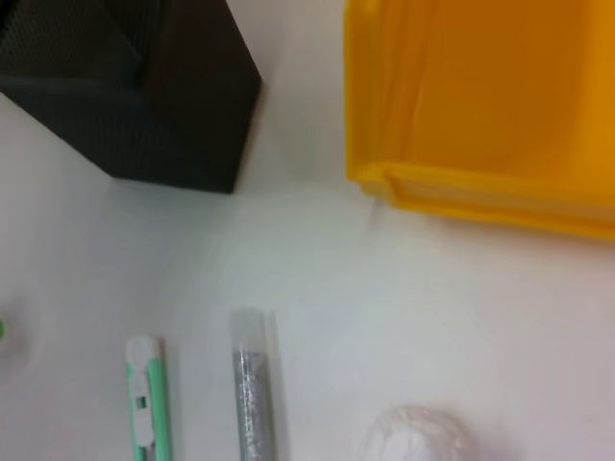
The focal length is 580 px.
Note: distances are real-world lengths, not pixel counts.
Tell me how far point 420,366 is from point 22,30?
216mm

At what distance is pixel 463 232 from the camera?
0.274 meters

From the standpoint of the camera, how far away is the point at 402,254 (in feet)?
0.907

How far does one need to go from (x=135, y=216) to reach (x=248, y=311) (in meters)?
0.083

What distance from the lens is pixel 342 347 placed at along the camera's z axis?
268 mm

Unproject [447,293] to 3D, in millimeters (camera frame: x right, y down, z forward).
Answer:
(61, 28, 267)

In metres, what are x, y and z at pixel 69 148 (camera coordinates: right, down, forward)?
(-0.137, -0.047, 0.328)

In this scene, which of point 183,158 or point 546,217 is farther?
point 183,158

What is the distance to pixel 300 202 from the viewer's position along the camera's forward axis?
294 millimetres

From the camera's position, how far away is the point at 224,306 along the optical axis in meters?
0.285

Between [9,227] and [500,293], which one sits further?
[9,227]

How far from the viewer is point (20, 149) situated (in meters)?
0.334

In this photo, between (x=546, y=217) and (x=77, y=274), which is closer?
(x=546, y=217)

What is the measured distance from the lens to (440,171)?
217 mm

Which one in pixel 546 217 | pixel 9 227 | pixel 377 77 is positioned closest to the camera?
pixel 377 77

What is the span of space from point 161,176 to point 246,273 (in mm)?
66

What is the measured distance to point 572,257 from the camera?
0.262 metres

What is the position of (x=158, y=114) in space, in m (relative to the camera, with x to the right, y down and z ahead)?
(-0.060, -0.045, 0.226)

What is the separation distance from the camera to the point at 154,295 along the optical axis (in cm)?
29.3

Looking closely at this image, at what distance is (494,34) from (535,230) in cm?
10.4

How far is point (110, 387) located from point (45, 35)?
0.161 m

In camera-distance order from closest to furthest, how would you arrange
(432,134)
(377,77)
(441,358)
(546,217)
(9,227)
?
1. (377,77)
2. (546,217)
3. (441,358)
4. (432,134)
5. (9,227)

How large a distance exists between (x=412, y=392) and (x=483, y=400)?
3.0 centimetres
